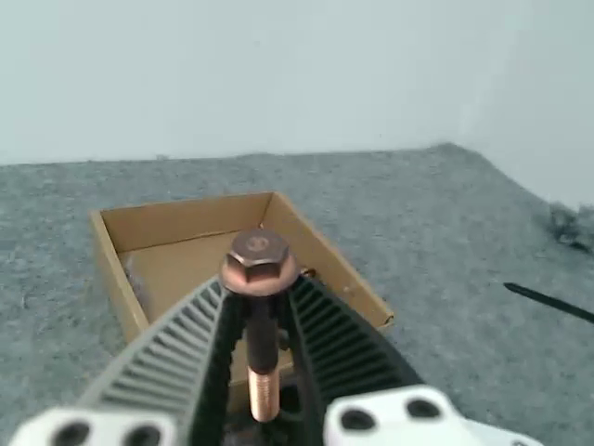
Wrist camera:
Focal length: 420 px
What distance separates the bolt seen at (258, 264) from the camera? About 11.6 cm.
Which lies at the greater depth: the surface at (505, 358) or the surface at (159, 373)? The surface at (505, 358).
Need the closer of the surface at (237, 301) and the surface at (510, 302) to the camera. The surface at (237, 301).
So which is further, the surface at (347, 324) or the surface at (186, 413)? The surface at (347, 324).
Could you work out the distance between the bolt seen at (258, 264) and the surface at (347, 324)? About 3.0 cm.
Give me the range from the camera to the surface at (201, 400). About 8.4 cm.
